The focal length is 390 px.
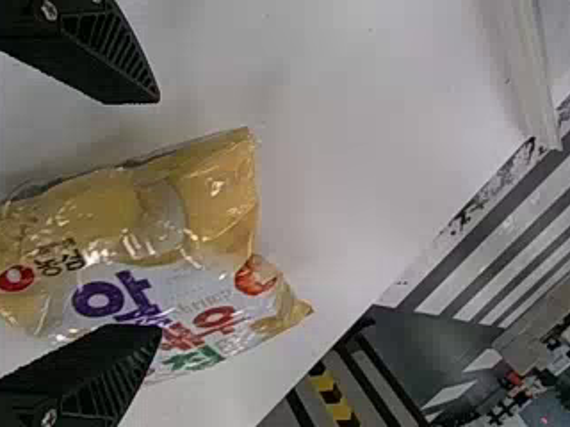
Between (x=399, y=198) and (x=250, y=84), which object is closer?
(x=250, y=84)

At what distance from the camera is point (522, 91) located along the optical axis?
1.315ft

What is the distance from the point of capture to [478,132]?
1.420 feet

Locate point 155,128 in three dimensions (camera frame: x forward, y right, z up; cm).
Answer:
(26.5, -8.7, 5.7)

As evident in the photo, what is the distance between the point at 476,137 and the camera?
1.433 feet

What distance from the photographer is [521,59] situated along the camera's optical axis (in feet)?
1.165

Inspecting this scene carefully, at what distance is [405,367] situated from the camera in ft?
13.089

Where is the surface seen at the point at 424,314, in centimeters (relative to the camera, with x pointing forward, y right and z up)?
(318.4, 117.2, -84.3)

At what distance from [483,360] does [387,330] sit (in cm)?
429.5

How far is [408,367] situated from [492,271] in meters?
1.425

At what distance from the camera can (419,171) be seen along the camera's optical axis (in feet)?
1.403

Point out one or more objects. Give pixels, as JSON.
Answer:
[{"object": "yellow bag", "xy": [143, 239]}]

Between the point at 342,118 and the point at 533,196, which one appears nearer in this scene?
the point at 342,118

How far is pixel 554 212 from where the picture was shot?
318.9cm

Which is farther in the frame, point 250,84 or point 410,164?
point 410,164

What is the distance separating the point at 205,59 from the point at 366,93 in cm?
14.0

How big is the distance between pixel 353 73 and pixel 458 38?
108 mm

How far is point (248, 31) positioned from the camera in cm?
25.1
